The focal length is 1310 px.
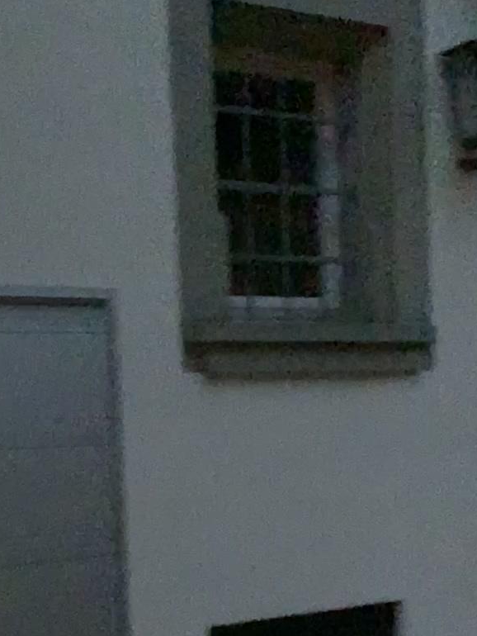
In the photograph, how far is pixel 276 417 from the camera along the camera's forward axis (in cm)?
405

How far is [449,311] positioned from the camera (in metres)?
4.52

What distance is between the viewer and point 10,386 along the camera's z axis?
3507 millimetres

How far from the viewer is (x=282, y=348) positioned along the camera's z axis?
4003 millimetres

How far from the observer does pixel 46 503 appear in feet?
11.6

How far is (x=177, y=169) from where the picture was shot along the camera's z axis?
3.92m

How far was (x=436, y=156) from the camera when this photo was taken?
4437mm

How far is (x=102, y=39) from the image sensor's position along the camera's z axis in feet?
12.4

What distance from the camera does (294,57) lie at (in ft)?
14.7
